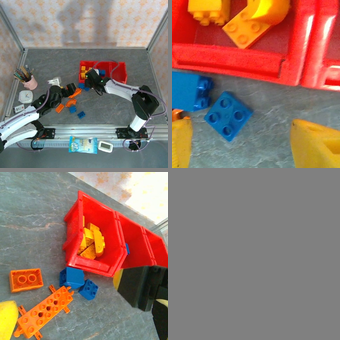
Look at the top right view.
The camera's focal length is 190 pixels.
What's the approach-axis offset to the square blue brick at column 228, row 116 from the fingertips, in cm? Around 5.4 cm to go.
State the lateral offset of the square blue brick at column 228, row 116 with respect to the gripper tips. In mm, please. 11 mm to the left to line up with the square blue brick at column 228, row 116.
